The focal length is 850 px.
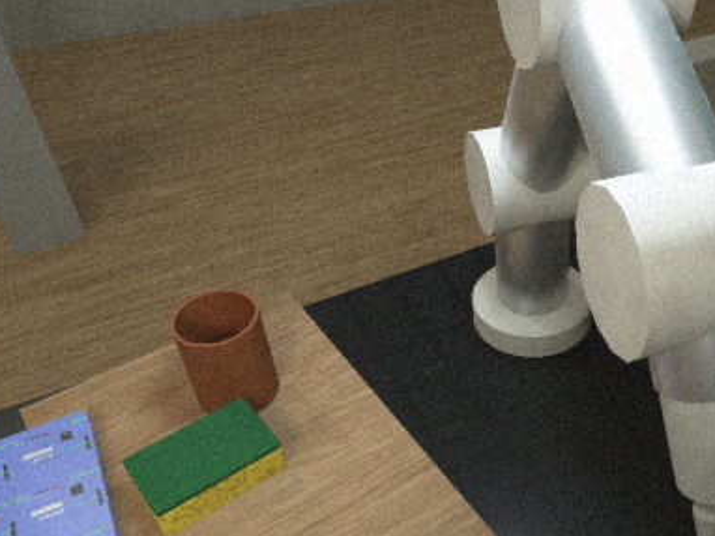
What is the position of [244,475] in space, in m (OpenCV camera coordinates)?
(-0.093, 0.175, 0.742)

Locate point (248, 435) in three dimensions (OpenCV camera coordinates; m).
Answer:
(-0.091, 0.145, 0.760)

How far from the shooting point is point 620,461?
0.716 m

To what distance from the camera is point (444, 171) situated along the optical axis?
2.647 meters

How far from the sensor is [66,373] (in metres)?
2.155

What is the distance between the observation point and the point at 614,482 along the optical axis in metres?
0.701

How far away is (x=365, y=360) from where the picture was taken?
86.1 centimetres

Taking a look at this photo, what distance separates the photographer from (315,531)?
28.07 inches

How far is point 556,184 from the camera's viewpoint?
0.715m

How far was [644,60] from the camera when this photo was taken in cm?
45.6

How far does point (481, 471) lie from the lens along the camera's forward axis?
2.405ft
